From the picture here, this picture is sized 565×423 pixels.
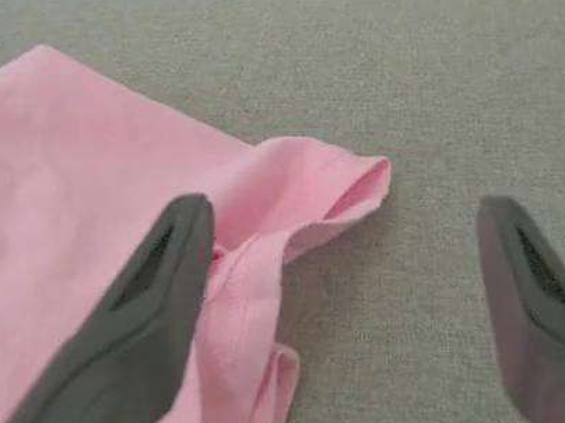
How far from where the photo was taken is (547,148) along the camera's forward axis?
268 mm

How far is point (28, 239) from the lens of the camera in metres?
0.221

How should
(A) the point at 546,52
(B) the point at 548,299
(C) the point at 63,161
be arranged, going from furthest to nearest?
(A) the point at 546,52 → (C) the point at 63,161 → (B) the point at 548,299

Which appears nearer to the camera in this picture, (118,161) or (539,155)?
(118,161)

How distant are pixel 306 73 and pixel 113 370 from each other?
257mm

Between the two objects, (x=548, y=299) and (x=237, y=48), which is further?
(x=237, y=48)

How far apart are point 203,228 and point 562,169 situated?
19.9cm

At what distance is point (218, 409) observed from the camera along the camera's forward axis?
19.0 cm

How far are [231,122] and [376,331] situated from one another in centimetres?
11.9

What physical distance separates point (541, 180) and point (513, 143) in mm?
23

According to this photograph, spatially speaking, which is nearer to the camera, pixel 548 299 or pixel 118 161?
pixel 548 299

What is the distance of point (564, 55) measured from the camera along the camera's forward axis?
315 millimetres

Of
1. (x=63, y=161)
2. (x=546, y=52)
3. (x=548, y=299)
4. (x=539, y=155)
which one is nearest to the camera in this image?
(x=548, y=299)

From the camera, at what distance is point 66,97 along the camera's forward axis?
0.250 metres

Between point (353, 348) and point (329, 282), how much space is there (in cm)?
2.5

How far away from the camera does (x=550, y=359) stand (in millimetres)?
80

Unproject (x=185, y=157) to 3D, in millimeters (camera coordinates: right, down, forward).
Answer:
(-34, -19, 247)

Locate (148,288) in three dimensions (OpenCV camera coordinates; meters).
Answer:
(-0.017, 0.010, 0.091)

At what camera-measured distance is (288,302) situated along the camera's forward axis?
232 millimetres

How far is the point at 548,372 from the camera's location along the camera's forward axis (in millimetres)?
80

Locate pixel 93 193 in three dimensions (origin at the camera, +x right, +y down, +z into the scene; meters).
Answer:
(-0.061, -0.006, 0.231)

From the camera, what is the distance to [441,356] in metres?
0.214

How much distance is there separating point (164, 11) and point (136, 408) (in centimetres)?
33.6
